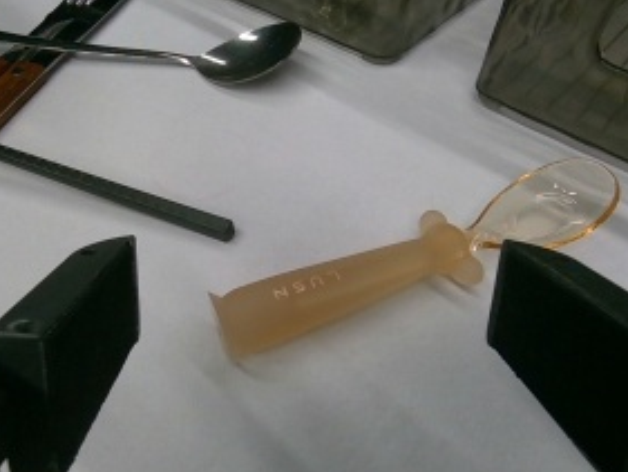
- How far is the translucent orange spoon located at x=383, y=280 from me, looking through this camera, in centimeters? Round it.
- Approx. 14 centimeters.
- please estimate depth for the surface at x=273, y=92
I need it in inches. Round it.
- Approx. 8 inches.
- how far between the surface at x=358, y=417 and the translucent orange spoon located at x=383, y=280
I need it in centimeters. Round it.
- Approx. 4 centimeters.
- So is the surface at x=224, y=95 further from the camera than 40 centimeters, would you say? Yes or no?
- No.
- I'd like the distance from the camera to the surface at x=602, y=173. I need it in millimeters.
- Approx. 178 millimeters.
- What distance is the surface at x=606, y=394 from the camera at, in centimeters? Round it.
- Approx. 7 centimeters.
